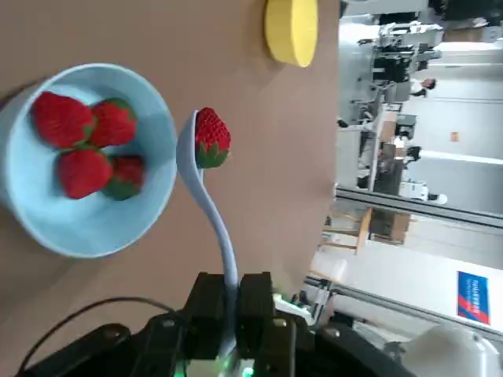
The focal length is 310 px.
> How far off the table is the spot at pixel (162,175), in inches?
Its height is 1.7 inches.
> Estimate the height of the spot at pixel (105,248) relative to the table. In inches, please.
Its height is 1.8 inches.
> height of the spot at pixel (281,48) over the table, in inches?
It's 1.1 inches up.
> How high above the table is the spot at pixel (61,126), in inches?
Its height is 1.2 inches.
